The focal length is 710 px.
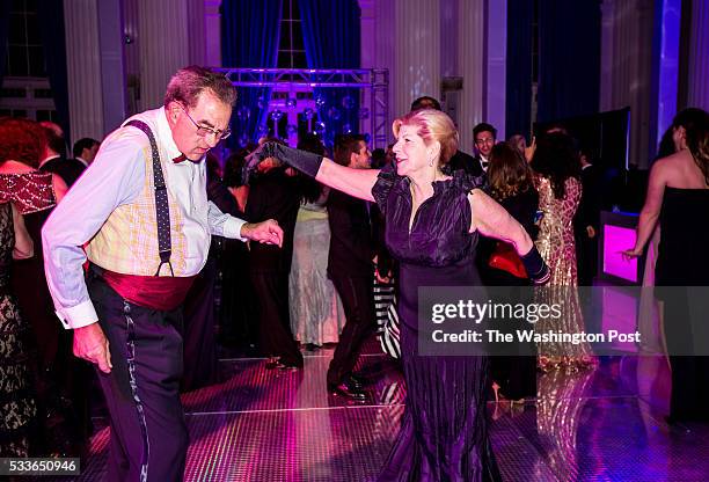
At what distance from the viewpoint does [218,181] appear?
4125mm

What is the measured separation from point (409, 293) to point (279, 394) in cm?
219

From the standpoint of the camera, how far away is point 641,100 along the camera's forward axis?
1308cm

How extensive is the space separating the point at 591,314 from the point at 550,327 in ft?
6.18

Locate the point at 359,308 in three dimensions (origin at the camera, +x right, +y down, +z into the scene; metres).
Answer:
(0.03, 0.42, 4.42)

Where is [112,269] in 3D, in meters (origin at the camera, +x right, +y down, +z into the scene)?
(-0.70, 0.08, 2.05)

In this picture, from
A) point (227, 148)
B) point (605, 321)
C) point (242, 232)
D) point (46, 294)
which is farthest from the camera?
point (227, 148)

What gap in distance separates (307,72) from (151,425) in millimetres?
11044

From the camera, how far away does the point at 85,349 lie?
1.95 meters

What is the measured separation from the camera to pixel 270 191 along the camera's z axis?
4.95 m

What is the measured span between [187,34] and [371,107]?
3.42 metres

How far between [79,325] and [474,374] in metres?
1.45

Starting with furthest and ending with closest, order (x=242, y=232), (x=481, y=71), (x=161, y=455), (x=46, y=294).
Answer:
(x=481, y=71)
(x=46, y=294)
(x=242, y=232)
(x=161, y=455)

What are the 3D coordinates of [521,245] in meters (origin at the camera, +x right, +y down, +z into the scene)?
(0.64, 0.02, 2.73)

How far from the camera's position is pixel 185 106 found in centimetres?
204

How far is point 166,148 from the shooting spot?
2.06 meters

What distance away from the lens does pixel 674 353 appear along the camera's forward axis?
12.6 ft

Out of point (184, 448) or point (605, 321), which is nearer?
point (184, 448)

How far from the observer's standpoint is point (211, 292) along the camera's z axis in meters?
4.90

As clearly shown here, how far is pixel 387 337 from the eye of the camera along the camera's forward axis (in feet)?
16.2

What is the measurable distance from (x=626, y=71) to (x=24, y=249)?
12.7 meters

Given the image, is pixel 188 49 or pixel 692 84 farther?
pixel 188 49

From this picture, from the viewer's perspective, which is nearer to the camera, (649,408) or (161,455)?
(161,455)
